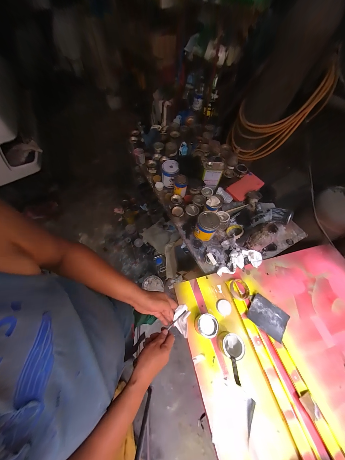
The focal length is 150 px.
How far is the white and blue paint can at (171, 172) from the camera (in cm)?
88.7
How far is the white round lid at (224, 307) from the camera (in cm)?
61.1
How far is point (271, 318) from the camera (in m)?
0.595
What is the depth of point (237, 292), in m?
0.627
